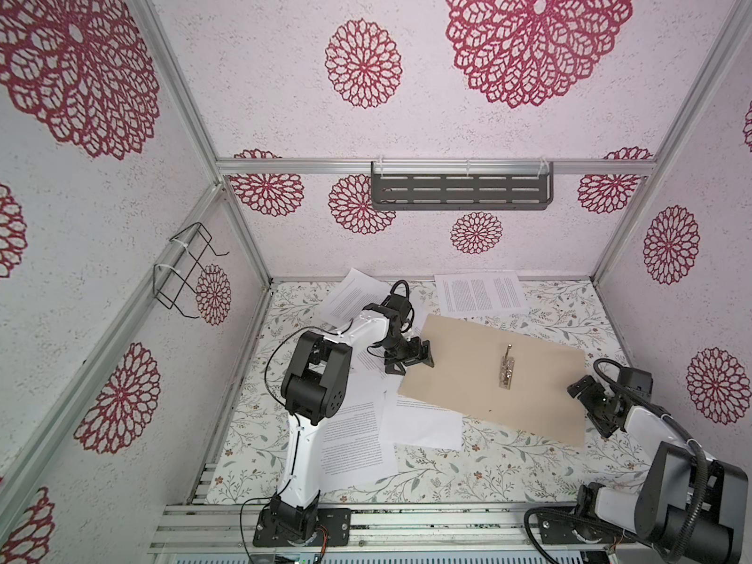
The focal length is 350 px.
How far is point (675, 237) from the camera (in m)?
0.920
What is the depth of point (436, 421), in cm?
91.6
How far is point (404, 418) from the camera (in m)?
0.916
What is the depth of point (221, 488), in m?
0.808
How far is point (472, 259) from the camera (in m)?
1.235
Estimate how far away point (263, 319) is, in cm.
114.5
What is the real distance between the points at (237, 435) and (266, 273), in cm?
57.9
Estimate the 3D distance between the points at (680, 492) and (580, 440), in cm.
46.5
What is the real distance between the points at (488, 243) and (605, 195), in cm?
36.9
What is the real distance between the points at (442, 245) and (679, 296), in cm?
68.4
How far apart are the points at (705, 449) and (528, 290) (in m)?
0.629
